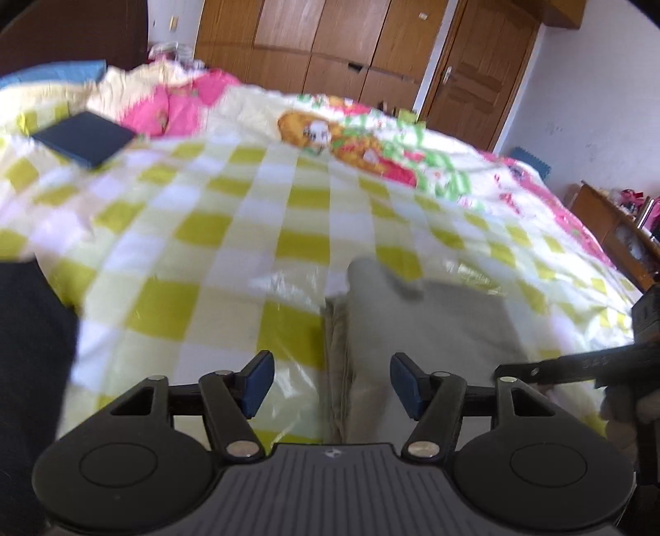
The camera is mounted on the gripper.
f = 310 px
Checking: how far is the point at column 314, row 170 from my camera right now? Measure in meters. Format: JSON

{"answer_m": 0.466}

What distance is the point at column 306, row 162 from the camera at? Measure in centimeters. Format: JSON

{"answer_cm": 48.5}

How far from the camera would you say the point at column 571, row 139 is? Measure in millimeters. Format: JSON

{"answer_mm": 1764}

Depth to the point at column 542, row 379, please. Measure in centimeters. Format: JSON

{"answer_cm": 19.9}

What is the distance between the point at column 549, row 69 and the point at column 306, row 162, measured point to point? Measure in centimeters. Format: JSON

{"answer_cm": 320.9}

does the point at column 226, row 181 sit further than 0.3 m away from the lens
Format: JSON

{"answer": true}

